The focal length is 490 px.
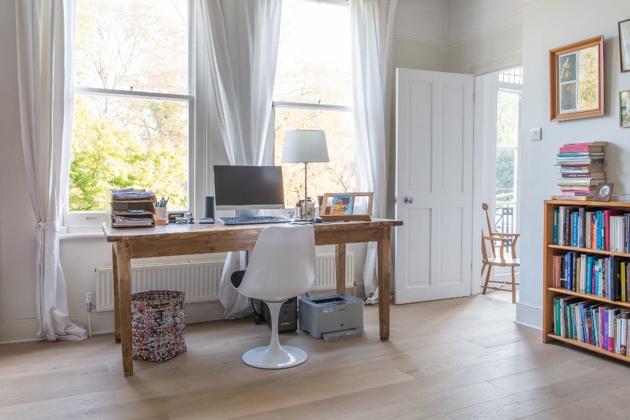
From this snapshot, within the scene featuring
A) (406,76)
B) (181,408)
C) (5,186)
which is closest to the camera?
(181,408)

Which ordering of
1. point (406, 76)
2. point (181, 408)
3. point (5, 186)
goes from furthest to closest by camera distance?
1. point (406, 76)
2. point (5, 186)
3. point (181, 408)

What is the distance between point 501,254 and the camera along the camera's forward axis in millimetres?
4609

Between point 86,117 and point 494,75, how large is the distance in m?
4.02

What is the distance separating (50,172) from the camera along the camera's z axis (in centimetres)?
326

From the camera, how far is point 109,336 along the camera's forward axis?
11.3ft

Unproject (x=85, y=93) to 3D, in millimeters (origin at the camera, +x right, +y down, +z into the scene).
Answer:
(-1633, -826, 3482)

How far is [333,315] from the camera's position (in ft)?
11.0

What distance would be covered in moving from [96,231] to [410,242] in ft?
8.41

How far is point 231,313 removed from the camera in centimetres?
380

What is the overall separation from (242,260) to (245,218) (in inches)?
23.6

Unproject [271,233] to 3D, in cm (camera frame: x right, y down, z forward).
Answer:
(-24, 13, 262)

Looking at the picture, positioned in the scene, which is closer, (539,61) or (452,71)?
(539,61)

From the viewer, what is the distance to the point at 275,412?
7.42 feet

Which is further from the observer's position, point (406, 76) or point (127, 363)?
point (406, 76)

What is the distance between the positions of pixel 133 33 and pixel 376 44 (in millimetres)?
2037

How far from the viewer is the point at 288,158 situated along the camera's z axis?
348 centimetres

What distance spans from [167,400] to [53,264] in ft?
4.78

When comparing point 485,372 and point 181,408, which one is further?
point 485,372

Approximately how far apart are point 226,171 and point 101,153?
3.14ft

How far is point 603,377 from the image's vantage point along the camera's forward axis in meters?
2.66

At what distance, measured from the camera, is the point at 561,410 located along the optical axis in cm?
227

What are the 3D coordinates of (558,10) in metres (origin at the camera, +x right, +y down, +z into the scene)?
(1.69, -1.38, 3.39)
